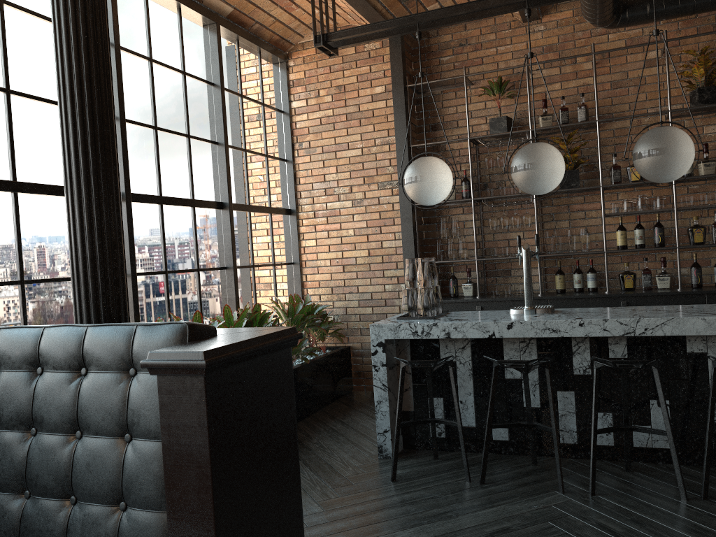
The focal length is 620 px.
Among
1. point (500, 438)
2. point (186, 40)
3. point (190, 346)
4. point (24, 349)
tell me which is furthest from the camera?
point (186, 40)

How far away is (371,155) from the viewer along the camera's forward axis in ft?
20.1

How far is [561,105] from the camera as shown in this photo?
5.63 meters

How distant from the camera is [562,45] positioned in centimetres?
581

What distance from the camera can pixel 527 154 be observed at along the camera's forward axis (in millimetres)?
3898

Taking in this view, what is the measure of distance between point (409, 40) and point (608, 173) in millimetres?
2349

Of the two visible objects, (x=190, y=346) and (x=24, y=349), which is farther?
(x=24, y=349)

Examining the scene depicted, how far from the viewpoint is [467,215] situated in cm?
621

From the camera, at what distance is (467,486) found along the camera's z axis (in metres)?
3.55

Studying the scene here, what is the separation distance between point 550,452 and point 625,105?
3357 millimetres

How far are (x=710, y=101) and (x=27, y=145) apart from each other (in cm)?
513

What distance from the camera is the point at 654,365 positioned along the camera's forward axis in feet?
11.0

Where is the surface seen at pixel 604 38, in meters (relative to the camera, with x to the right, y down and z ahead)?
(2.25, -2.10, 5.66)

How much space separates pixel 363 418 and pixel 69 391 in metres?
3.67

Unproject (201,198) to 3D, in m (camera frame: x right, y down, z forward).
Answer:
(-1.29, -0.57, 5.08)

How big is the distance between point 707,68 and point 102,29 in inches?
191

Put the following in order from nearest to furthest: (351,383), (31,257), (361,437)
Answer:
(31,257), (361,437), (351,383)

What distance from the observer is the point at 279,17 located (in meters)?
5.80

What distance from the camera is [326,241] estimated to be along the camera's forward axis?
20.9 feet

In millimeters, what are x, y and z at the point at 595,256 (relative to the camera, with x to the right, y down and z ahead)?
(2208, -114, 5767)

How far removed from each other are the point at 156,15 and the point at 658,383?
14.0ft

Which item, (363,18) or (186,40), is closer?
(186,40)

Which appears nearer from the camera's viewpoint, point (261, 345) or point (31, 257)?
point (261, 345)
